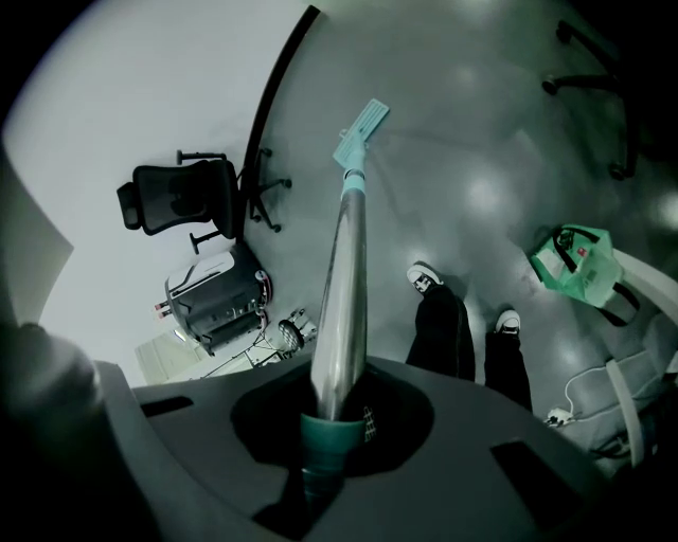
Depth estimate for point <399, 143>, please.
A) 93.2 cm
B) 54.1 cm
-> B
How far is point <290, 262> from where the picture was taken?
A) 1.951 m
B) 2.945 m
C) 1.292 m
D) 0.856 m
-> C
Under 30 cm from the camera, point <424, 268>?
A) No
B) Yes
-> A
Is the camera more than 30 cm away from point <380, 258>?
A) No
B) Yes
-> B
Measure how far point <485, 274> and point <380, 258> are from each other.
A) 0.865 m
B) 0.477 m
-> B
